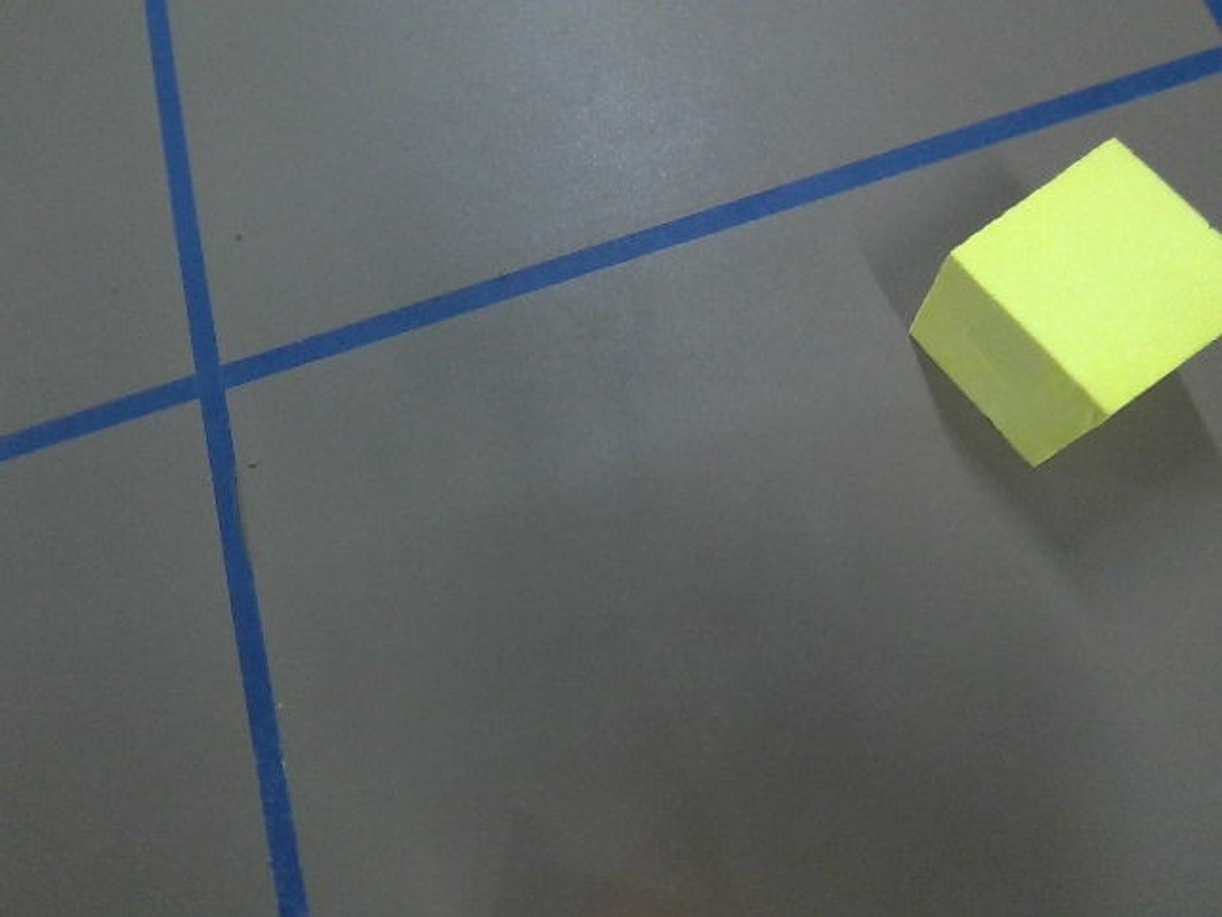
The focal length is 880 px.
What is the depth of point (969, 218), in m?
0.313
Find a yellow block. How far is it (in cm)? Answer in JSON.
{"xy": [1083, 295], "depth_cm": 23.9}
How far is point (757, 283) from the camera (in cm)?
31.7
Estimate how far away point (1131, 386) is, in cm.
23.2
